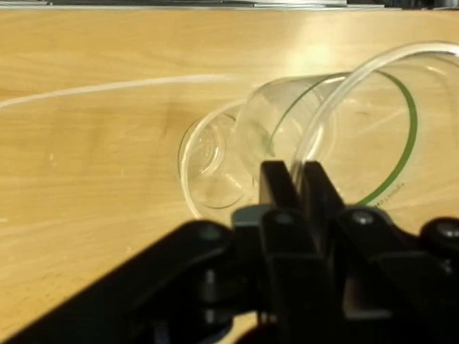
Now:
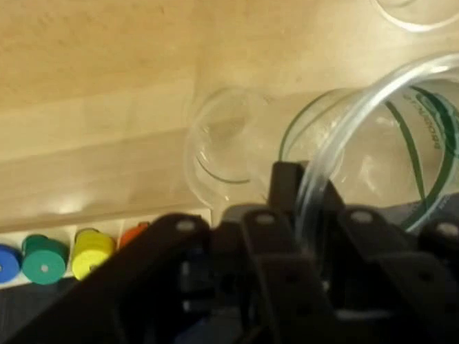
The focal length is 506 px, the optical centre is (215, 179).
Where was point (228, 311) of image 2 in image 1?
moved
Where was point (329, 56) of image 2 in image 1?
hidden
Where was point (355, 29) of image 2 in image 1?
hidden
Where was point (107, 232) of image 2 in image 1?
out of view
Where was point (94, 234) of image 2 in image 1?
out of view
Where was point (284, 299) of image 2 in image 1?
on the gripper
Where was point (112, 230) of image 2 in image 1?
out of view
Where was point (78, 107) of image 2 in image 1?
out of view
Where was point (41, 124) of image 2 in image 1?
out of view
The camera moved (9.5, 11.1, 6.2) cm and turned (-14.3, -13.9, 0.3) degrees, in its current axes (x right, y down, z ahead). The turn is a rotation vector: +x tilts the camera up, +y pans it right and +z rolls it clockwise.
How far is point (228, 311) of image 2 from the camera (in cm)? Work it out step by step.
In image 1: it moved, so can't triangulate
Depth by eye ≈ 11.9 cm
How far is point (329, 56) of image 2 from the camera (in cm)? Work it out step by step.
In image 1: hidden, so can't triangulate
Depth by eye ≈ 43.4 cm
